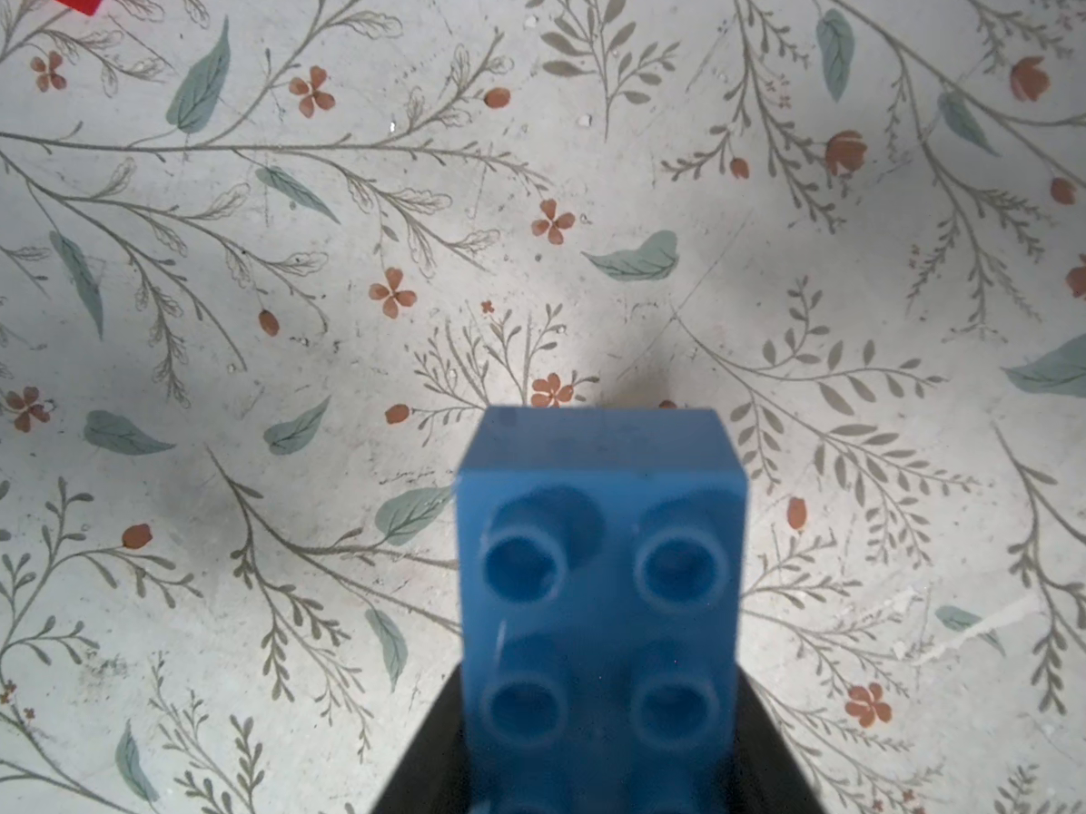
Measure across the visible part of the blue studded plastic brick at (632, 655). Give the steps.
Real span ≈ 3.1 cm
Edge pixels: (464, 655), (734, 655)
Span in the image = 734 - 464 = 270 px
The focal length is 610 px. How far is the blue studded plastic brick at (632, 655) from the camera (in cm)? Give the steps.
Depth = focal length × real span / span in the image = 610 × 3.1 / 270 = 7.0 cm
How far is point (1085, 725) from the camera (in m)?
0.187
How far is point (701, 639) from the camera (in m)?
0.069
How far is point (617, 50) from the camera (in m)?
0.180
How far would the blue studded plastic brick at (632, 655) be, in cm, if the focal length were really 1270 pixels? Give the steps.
Depth = focal length × real span / span in the image = 1270 × 3.1 / 270 = 14.6 cm
